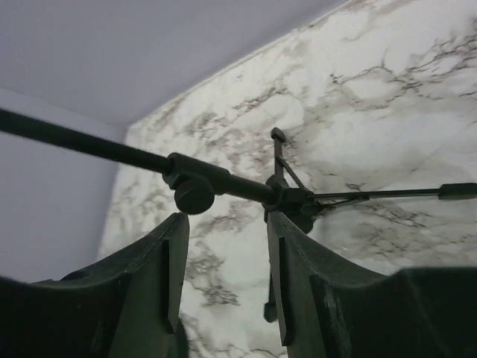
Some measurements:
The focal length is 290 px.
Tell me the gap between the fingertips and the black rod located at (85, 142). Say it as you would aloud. Seventy-six millimetres
